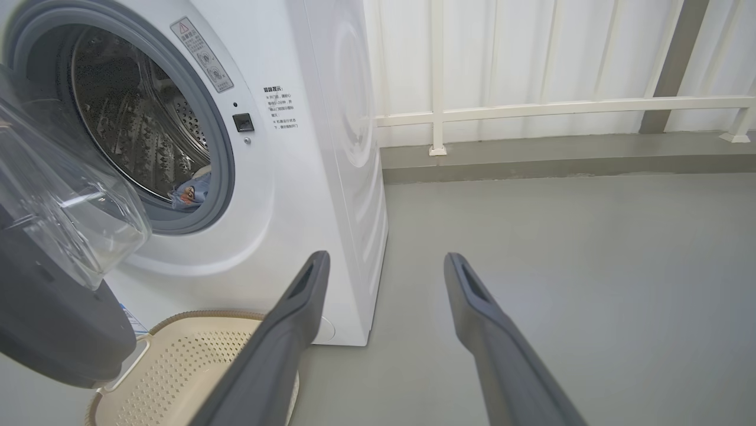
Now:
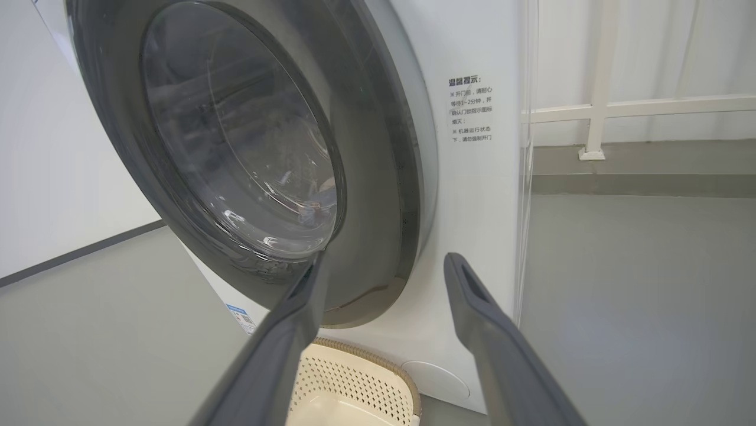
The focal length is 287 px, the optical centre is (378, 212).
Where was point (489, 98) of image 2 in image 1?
[290, 100]
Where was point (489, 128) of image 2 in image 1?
[294, 119]
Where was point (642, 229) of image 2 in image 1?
[470, 203]
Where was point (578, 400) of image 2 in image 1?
[415, 322]
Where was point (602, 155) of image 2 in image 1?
[444, 151]
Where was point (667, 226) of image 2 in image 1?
[487, 200]
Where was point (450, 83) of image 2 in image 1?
[264, 90]
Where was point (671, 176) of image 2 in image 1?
[490, 164]
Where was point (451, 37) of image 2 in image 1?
[260, 61]
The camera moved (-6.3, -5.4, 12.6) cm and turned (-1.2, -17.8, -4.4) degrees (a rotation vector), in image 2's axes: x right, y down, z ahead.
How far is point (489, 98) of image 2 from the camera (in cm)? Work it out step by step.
In image 1: (290, 100)
Lens distortion: small
Without the rotation = (290, 100) rotated by (1.2, 17.8, 4.4) degrees = (390, 95)
Shift in x = 390 − 489 = -99 px
Pixels from centre = 390 − 378 = 12 px
Depth = (focal length × move right − pixels from centre × move ahead) ÷ shift = (287 × (-6.3) − 12 × 12.6) ÷ (-99) = (-1808.1 − 151.2) ÷ (-99) = -1959.3 ÷ (-99) = 19.8 cm
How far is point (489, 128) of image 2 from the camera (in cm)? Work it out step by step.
In image 1: (294, 119)
Lens distortion: small
Without the rotation = (294, 119) rotated by (1.2, 17.8, 4.4) degrees = (392, 113)
Shift in x = 392 − 489 = -97 px
Pixels from centre = 392 − 378 = 14 px
Depth = (focal length × move right − pixels from centre × move ahead) ÷ shift = (287 × (-6.3) − 14 × 12.6) ÷ (-97) = (-1808.1 − 176.4) ÷ (-97) = -1984.5 ÷ (-97) = 20.5 cm
